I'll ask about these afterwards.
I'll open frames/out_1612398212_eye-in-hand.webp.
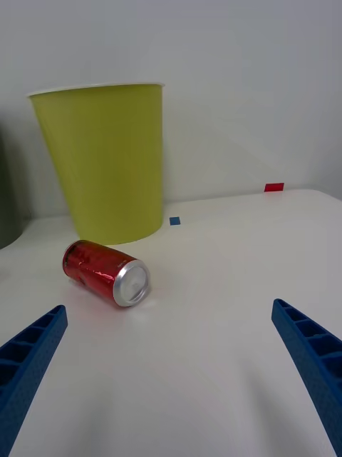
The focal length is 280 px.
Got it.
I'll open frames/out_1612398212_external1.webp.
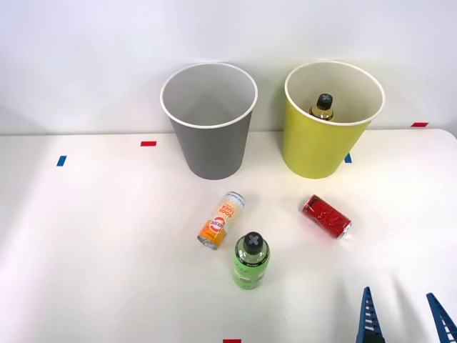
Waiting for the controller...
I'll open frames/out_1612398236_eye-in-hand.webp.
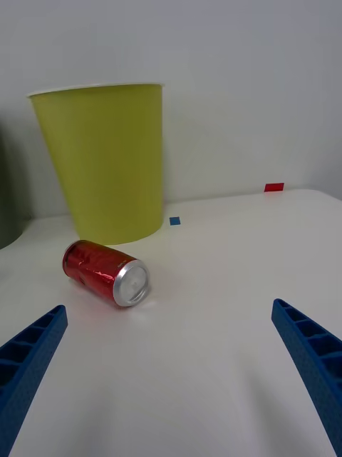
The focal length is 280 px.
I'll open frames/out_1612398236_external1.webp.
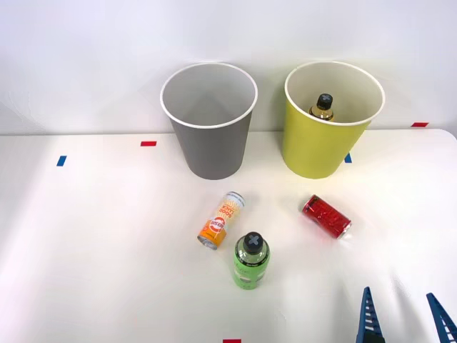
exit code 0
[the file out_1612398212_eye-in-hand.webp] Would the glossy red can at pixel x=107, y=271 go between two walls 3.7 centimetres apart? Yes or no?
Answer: No
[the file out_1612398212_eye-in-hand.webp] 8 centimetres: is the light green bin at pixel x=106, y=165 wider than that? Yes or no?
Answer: Yes
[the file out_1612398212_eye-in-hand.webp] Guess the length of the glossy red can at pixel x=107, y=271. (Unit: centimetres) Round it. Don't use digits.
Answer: Eleven centimetres
